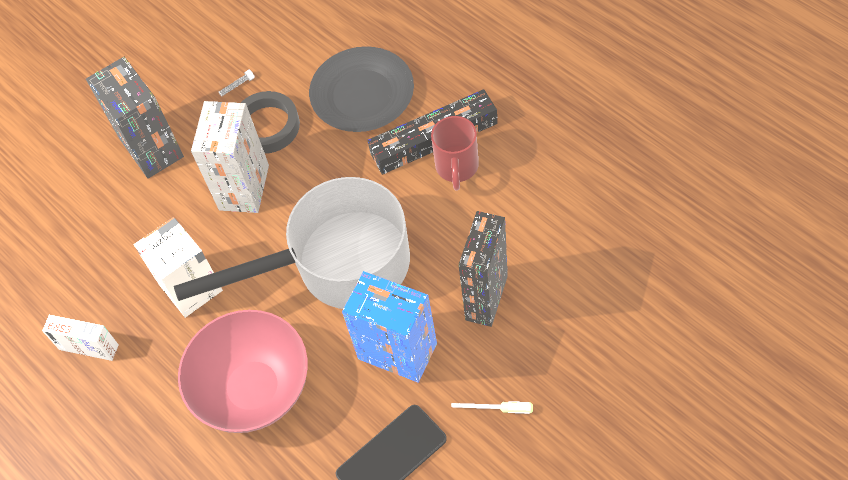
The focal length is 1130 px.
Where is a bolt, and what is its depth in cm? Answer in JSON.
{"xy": [238, 82], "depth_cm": 185.3}
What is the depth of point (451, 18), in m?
1.895
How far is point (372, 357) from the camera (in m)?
1.573
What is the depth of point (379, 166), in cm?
174.0
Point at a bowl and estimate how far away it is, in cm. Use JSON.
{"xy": [243, 371], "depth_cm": 160.8}
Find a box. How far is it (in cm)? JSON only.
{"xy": [419, 131], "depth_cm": 174.0}
